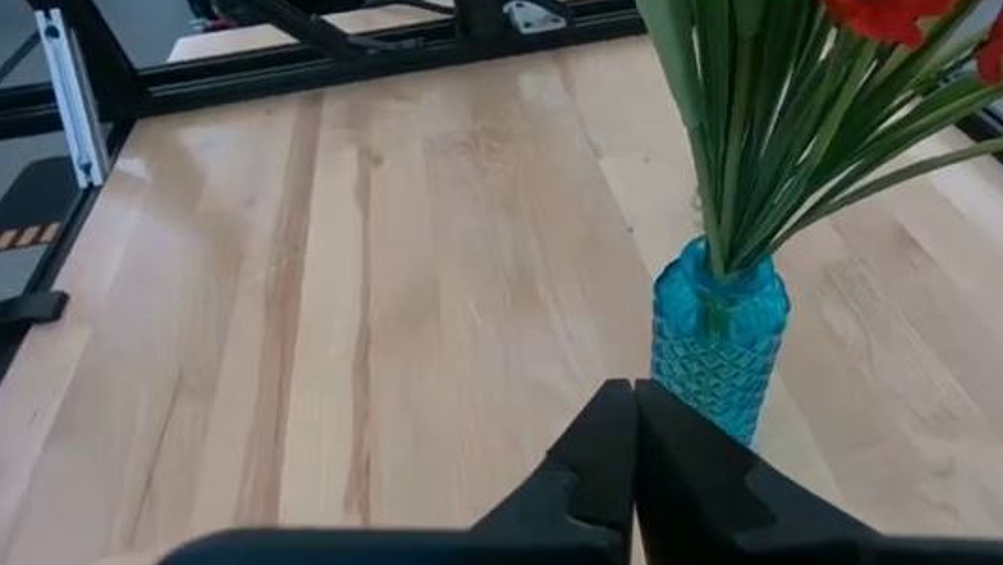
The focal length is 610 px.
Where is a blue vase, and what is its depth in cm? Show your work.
Pixel: (719, 319)
Opposite edges: (654, 320), (773, 355)
Size in pixels = √((773 - 654)² + (355 - 320)²) = 124 px
Real size ≈ 4.9 cm
Depth = focal length · real size / size in pixels = 610 · 4.9 / 124 = 24.1 cm
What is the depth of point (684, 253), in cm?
24.3
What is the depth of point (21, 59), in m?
2.633
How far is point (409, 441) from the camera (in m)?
0.338
